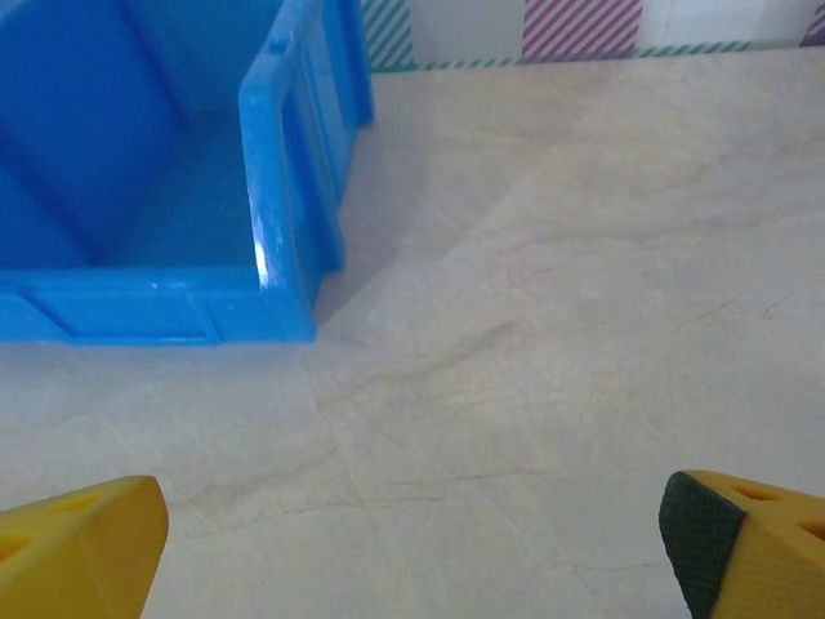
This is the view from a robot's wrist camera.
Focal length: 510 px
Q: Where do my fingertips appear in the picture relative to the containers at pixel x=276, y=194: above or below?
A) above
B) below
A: B
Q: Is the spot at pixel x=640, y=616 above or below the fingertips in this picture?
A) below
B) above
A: A
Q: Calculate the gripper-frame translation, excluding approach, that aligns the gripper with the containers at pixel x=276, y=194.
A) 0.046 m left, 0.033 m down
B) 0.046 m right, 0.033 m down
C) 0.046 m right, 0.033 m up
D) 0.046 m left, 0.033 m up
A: D
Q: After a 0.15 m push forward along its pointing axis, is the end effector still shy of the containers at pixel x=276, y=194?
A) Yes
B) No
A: B
